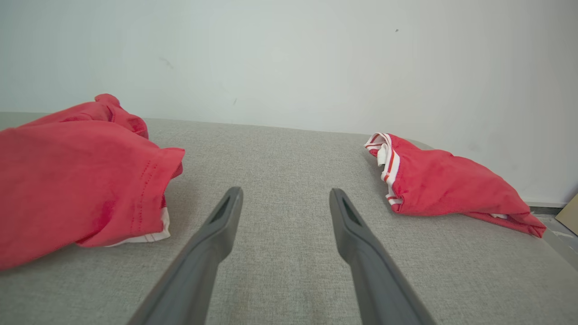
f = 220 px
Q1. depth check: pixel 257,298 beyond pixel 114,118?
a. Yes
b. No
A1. b

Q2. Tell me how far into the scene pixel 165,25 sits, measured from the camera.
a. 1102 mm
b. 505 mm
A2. b

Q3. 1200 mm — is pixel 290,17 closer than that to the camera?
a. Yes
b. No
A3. a

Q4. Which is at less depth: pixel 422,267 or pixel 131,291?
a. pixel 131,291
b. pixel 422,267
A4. a

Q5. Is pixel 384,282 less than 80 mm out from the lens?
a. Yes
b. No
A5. a

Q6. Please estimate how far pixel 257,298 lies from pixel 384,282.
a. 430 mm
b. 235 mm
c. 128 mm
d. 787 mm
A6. c

